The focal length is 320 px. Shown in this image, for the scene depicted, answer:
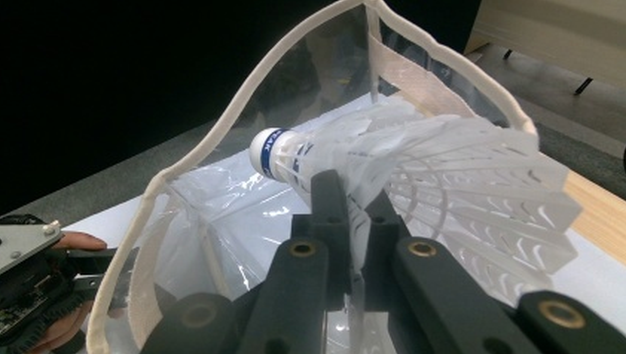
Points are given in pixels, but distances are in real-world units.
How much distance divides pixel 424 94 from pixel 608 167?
1.441 m

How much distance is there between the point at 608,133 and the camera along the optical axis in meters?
1.358

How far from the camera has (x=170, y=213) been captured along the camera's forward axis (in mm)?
232

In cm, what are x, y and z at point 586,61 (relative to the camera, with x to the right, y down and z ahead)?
(105.8, -44.6, 123.9)

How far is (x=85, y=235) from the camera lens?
24.9cm

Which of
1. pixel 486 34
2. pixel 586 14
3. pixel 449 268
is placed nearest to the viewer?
pixel 449 268

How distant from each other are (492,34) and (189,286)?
1.689 meters

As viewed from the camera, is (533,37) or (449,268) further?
(533,37)

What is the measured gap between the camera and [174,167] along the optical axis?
0.622ft

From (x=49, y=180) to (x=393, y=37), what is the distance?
1.489 m

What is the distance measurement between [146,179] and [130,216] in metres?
1.086

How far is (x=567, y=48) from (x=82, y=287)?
1.670m

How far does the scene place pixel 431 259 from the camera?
6.6 centimetres

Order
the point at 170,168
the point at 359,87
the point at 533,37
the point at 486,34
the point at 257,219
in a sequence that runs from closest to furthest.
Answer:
1. the point at 170,168
2. the point at 359,87
3. the point at 257,219
4. the point at 533,37
5. the point at 486,34

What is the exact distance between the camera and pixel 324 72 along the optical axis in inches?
11.97

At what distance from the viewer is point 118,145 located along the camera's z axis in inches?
52.10

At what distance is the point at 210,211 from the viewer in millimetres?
384

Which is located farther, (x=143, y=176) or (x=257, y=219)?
(x=143, y=176)

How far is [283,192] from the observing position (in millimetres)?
405

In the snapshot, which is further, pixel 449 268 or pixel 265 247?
pixel 265 247

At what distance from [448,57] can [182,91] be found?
49.90 inches

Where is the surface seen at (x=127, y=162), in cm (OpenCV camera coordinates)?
(-84.3, -6.4, 146.0)

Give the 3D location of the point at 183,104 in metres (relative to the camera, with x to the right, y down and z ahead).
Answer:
(-0.537, -0.300, 1.339)
